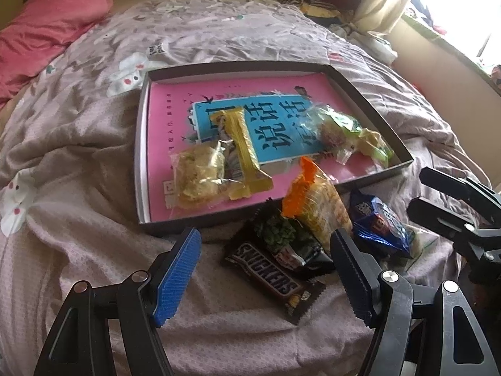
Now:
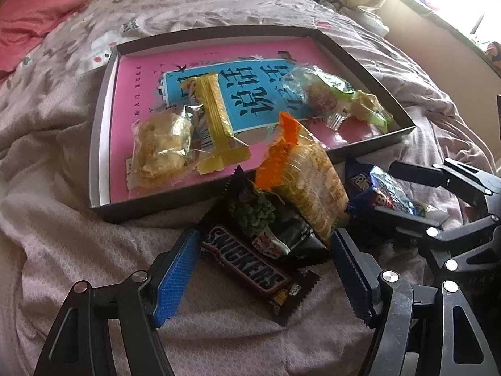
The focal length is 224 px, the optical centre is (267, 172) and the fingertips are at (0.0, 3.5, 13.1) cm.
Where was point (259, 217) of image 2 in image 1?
[282, 237]
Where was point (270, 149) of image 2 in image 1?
[293, 185]
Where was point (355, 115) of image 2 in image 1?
[361, 151]
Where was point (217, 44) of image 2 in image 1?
[239, 76]
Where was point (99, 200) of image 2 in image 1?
[144, 217]
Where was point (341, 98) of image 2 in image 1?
[349, 136]
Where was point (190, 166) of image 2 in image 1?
[223, 193]
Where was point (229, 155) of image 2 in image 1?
[255, 184]
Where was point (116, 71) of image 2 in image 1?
[148, 97]
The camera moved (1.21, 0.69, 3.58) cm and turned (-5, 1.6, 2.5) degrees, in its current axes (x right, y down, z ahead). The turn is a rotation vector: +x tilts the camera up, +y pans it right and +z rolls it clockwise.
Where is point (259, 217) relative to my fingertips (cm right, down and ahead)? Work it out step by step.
Match in image 1: (282, 237)
Lens distortion: small
Corrected for the turn = (282, 237) rotated by (5, -1.6, -2.5) degrees = (278, 216)
Disparity in x = 278 - 259 = 19 px
Pixels from centre = 278 - 267 = 11 px
Depth = (focal length * move right - pixels from centre * move ahead) / disparity = (224 * 1.21 - 11 * 3.58) / 19 = (271.04 - 39.38) / 19 = 231.66 / 19 = 12.2 cm
Right of the camera = (x - centre x) * depth / focal length = (259 - 267) * 12.2 / 224 = -0.4 cm
Down from the camera = (y - centre y) * depth / focal length = (217 - 172) * 12.2 / 224 = 2.5 cm
Offset = (right, down, depth) - fingertips = (-0.4, 2.5, 12.2) - (0.0, 3.5, 13.1) = (-0.4, -1.0, -0.9) cm
Would closing now pinch that exact spot? maybe
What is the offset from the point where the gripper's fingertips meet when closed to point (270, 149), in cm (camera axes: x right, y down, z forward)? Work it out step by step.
Match in image 1: (293, 185)
Lens distortion: small
Corrected for the turn = (293, 185) rotated by (5, -1.6, -2.5) degrees = (287, 164)
Disparity in x = 287 - 270 = 17 px
Pixels from centre = 287 - 267 = 20 px
Depth = (focal length * move right - pixels from centre * move ahead) / disparity = (224 * 1.21 - 20 * 3.58) / 17 = (271.04 - 71.6) / 17 = 199.44 / 17 = 11.7 cm
Right of the camera = (x - centre x) * depth / focal length = (270 - 267) * 11.7 / 224 = 0.2 cm
Down from the camera = (y - centre y) * depth / focal length = (149 - 172) * 11.7 / 224 = -1.2 cm
Offset = (right, down, depth) - fingertips = (0.2, -1.2, 11.7) - (0.0, 3.5, 13.1) = (0.2, -4.7, -1.4) cm
Would closing now pinch that exact spot? no
